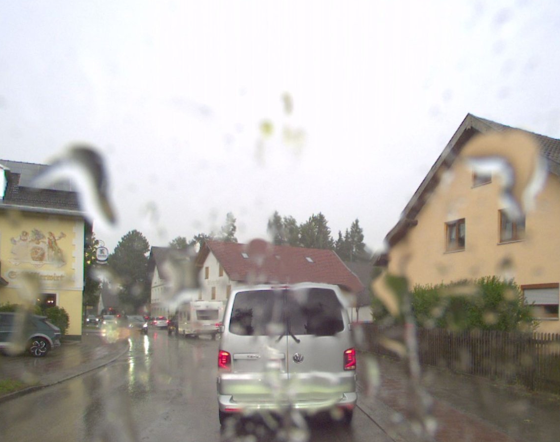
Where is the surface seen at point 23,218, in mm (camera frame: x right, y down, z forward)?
(-13148, -39, 24940)

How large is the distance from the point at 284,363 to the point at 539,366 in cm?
508

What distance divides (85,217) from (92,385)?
1712 cm

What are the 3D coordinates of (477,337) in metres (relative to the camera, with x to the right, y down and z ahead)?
(4.28, 2.51, 10.13)

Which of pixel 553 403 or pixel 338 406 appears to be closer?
pixel 338 406

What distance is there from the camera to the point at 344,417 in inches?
219

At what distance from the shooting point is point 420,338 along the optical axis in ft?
42.4

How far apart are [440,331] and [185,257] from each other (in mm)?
66414

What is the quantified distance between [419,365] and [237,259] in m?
37.2

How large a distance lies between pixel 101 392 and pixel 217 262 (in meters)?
40.9

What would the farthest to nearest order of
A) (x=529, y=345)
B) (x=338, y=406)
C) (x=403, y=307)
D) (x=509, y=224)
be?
(x=509, y=224) > (x=403, y=307) > (x=529, y=345) > (x=338, y=406)

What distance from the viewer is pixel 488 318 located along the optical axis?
10026 mm

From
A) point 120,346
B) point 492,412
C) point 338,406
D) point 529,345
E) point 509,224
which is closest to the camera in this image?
point 338,406

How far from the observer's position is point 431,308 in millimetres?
12710

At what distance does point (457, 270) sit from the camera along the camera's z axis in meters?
18.5

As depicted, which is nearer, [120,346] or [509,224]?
[509,224]

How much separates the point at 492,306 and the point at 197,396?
271 inches

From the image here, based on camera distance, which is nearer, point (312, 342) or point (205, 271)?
point (312, 342)

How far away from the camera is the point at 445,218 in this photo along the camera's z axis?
19427 mm

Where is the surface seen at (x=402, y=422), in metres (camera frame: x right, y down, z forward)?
(1.50, 2.41, 5.50)

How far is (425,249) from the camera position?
20.2 meters

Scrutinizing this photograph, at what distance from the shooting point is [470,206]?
1832 cm

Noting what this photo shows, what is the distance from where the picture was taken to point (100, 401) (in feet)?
28.0
